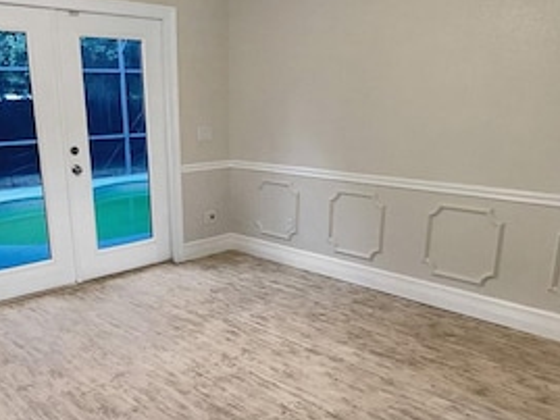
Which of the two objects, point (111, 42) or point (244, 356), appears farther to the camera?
point (111, 42)

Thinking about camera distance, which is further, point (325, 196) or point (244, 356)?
point (325, 196)

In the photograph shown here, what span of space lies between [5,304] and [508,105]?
3.40 metres

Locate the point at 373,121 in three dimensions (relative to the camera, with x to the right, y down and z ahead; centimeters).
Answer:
(61, -58, 401)

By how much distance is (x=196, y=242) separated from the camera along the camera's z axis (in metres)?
4.91

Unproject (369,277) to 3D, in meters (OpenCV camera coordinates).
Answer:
(0.64, 0.52, 4.20)

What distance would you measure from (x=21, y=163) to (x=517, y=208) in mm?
3112

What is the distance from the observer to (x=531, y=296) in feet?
11.3

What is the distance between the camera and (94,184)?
4.16 m

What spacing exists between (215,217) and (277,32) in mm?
1622

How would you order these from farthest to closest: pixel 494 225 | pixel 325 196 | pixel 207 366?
1. pixel 325 196
2. pixel 494 225
3. pixel 207 366

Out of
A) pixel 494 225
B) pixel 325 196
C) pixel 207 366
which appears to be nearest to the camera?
pixel 207 366

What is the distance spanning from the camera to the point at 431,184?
3772mm

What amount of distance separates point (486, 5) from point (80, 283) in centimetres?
323

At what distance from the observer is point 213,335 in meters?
3.33

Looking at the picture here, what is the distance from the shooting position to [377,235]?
411cm

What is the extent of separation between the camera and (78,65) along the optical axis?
390cm

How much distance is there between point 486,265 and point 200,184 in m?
2.39

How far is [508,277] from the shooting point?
3.53 metres

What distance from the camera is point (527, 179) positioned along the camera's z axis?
11.1 feet

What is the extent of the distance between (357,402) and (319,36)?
264cm

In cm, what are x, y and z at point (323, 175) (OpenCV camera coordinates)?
(31, -24, 437)

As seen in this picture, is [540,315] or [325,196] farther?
[325,196]
